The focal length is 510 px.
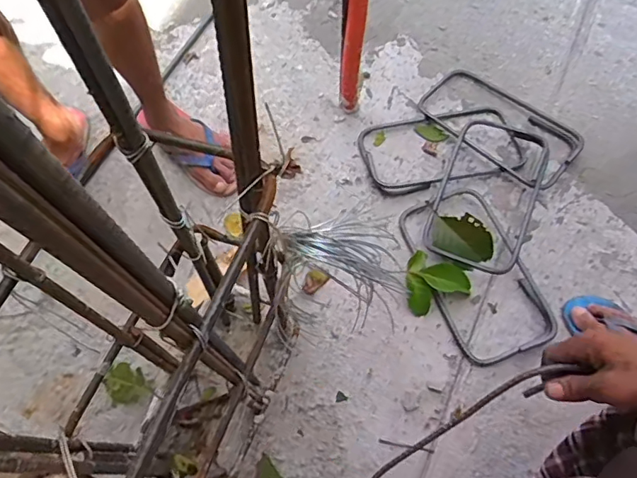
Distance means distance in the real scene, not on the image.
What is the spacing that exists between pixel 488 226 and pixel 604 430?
430 millimetres

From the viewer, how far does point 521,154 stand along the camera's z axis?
3.257 ft

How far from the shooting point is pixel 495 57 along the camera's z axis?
3.585 ft

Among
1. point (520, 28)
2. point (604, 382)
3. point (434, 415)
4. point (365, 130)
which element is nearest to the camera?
point (604, 382)

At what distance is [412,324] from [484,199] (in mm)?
277

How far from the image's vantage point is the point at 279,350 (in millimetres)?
817

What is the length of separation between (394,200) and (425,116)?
20.0 cm

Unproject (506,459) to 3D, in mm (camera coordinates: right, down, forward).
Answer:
(280, 328, 761)

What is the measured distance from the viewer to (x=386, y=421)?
782mm

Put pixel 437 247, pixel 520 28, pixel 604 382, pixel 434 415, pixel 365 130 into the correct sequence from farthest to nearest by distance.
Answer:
pixel 520 28 → pixel 365 130 → pixel 437 247 → pixel 434 415 → pixel 604 382

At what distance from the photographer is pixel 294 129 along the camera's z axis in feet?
3.327

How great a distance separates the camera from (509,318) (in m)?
0.846

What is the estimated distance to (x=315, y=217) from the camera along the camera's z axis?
0.935m

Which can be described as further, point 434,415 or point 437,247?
point 437,247

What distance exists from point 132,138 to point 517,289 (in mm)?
687

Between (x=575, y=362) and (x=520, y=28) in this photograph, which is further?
(x=520, y=28)

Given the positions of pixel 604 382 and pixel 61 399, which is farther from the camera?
pixel 61 399

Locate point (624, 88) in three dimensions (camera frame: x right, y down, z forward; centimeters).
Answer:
(63.9, -31.5, 106.6)

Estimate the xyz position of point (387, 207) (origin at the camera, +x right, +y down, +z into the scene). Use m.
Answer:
(0.125, -0.057, 0.928)

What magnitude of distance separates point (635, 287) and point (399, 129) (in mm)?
503

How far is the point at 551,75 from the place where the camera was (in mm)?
1070

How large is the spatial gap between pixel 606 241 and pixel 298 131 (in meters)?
0.606

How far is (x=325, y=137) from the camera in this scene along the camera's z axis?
1000 millimetres
